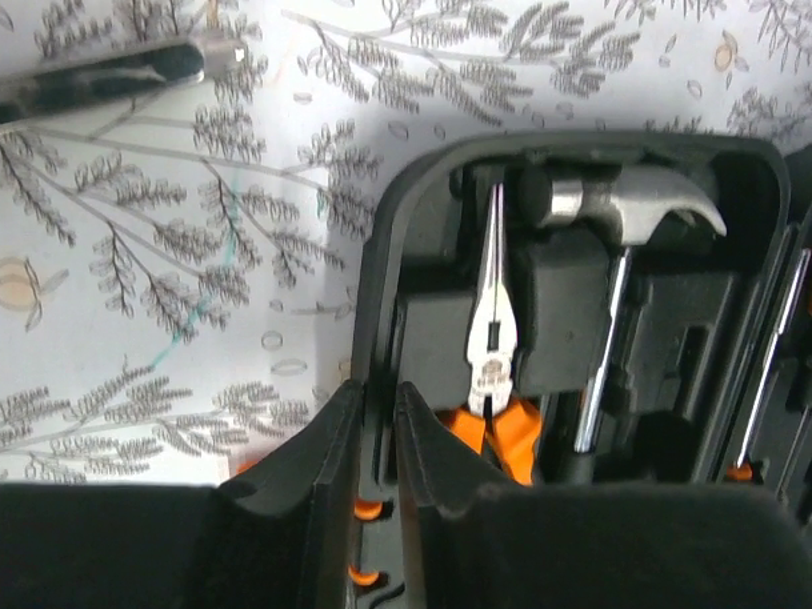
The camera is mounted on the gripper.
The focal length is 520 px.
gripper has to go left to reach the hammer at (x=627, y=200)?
nope

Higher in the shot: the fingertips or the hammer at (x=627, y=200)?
the hammer at (x=627, y=200)

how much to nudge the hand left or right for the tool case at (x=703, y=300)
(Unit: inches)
right 4.5 inches

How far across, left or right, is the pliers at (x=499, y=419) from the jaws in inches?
right 1.6 inches

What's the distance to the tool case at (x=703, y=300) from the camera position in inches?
about 7.1 inches

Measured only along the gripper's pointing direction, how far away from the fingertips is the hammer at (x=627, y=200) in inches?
about 1.9 inches

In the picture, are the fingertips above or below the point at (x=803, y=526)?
above

